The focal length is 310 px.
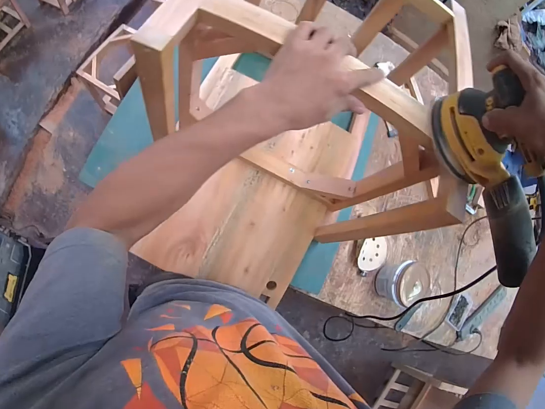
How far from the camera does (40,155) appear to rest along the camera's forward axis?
138.6cm

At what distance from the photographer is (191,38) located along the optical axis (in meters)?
0.34

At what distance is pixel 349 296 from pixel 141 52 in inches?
31.08

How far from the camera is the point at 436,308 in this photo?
3.001 ft

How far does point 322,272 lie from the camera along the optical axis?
2.554 ft

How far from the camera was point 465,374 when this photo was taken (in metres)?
1.60

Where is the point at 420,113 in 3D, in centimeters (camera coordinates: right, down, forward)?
(19.2, -11.0, 34.2)

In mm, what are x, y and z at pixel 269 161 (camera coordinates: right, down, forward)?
(-5, -98, 689)

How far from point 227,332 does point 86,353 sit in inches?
7.75

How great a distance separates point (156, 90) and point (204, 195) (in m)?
0.35

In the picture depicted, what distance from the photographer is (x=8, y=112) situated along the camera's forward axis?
1.31 meters

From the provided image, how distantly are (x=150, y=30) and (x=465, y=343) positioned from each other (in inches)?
52.94

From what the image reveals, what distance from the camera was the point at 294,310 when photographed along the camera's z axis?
5.784 feet

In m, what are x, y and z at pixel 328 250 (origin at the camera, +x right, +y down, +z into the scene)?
(0.148, 0.122, 0.788)

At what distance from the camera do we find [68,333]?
16.4cm

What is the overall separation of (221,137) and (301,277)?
0.56 metres

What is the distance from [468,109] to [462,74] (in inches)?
6.57

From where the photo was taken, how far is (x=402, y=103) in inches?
13.18
